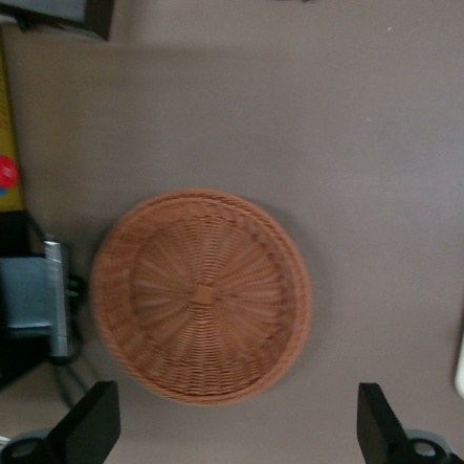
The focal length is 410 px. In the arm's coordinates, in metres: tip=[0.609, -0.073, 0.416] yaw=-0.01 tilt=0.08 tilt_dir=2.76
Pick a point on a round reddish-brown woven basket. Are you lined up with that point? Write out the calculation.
Round reddish-brown woven basket: pixel (200, 288)
Spot straight below the gripper: (283, 259)
Offset right in the image ~ -0.118 m
Offset up in the image ~ -0.046 m
Image right, in the arm's axes = (cos(yaw), sin(yaw)) = (cos(-0.01), sin(-0.01)) = (1.000, -0.010)
Image up, in the arm's axes = (-sin(yaw), cos(yaw)) = (0.010, 1.000)
Move = offset right * image right + offset up * image up = -0.118 * (1.000, -0.010) + (-0.046) * (0.010, 1.000) = (-0.118, -0.045) m
Target = tip + move = (0.609, -0.073) + (-0.118, -0.045) = (0.491, -0.118) m
Length of the move = sqrt((-0.118)**2 + (-0.045)**2) = 0.126 m
Lined up (within 0.02 m)? 0.126 >= 0.02, so no
